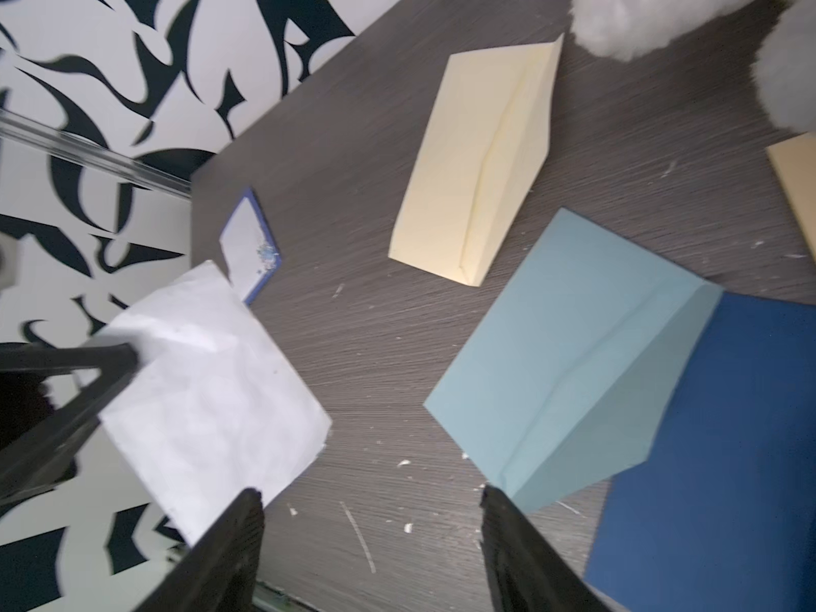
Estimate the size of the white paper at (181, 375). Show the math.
Real span ≈ 12.2 cm
Edge pixels: (130, 307), (272, 498)
Span in pixels = √((272 − 130)² + (498 − 307)²) = 238 px
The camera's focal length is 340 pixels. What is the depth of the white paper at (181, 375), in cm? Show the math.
Distance from the camera = focal length × real span / span in pixels = 340 × 12.2 / 238 = 17.4 cm
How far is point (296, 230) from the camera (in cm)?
52.3
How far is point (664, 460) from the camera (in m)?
0.239
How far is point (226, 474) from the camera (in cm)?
17.9
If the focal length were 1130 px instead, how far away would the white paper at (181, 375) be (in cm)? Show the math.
Distance from the camera = focal length × real span / span in pixels = 1130 × 12.2 / 238 = 57.9 cm
